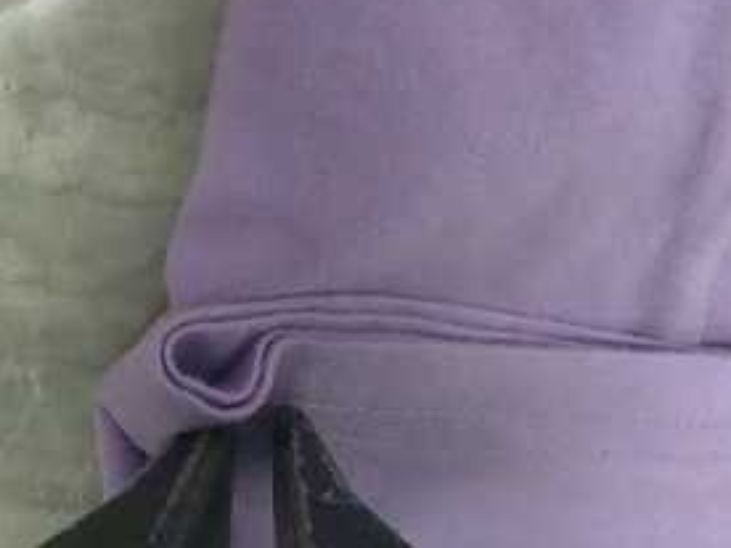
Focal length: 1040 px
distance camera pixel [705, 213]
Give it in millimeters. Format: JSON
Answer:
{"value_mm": 159}
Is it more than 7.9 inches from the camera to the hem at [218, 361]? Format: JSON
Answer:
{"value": false}
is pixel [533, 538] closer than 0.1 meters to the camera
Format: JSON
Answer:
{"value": false}
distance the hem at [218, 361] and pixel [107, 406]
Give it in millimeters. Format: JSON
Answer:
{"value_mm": 17}
